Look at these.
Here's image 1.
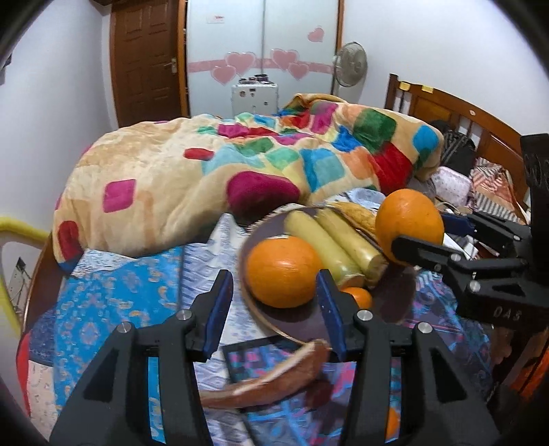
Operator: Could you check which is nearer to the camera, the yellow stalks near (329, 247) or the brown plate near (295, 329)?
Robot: I'd say the brown plate.
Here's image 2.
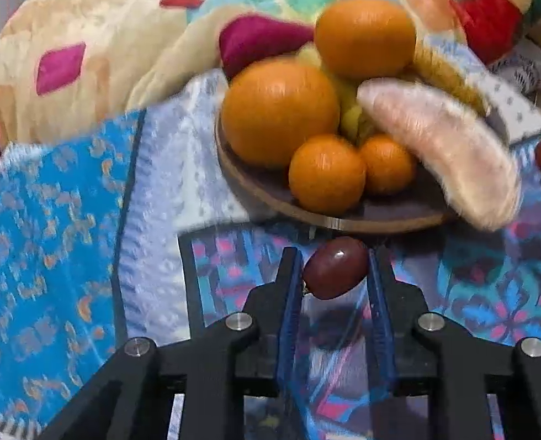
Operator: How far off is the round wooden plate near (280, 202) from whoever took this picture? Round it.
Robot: The camera is 7 inches from the round wooden plate near (280, 202).
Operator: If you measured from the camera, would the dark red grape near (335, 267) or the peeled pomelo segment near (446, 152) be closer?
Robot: The dark red grape is closer to the camera.
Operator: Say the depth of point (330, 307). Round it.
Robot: The camera is 6 inches from point (330, 307).
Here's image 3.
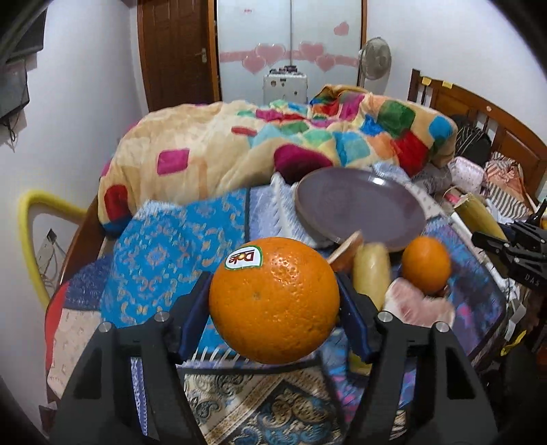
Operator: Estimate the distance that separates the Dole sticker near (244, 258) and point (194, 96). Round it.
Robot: It's about 105 inches.
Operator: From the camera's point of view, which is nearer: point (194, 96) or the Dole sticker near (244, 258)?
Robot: the Dole sticker near (244, 258)
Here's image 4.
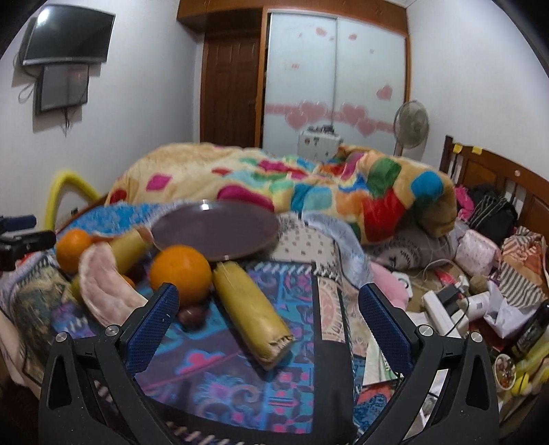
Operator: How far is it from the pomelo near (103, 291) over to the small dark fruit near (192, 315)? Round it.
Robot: Around 3 inches, point to point.
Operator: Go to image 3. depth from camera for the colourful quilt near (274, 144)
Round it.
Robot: Somewhere near 19 inches.
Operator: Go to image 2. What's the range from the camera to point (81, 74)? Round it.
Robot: Maybe 16 inches.
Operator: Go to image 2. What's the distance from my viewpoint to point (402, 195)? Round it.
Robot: I'd estimate 7 inches.
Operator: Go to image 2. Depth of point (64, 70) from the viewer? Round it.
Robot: About 16 inches.
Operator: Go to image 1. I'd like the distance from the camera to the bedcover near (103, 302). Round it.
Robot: About 7 inches.
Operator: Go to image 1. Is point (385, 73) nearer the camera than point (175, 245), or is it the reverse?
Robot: Point (175, 245) is closer.
